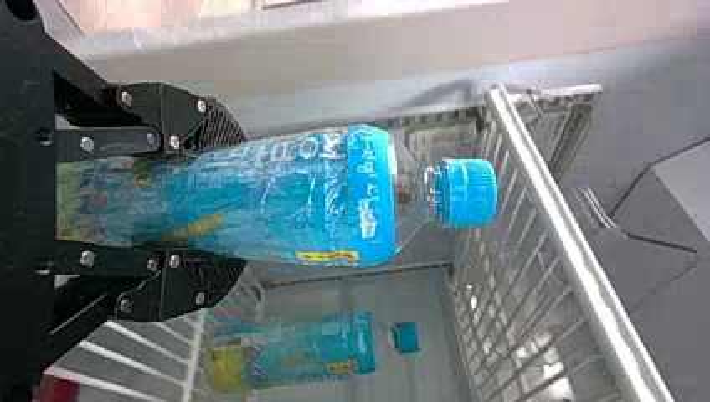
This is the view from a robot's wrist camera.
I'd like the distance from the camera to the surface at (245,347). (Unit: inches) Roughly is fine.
roughly 14 in
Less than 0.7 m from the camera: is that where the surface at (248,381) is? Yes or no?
yes
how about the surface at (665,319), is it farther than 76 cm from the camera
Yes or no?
no
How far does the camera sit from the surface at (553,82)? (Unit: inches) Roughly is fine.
roughly 12 in
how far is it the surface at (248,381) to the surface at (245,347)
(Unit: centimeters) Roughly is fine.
roughly 3 cm
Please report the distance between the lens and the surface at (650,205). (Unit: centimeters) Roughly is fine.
roughly 39 cm
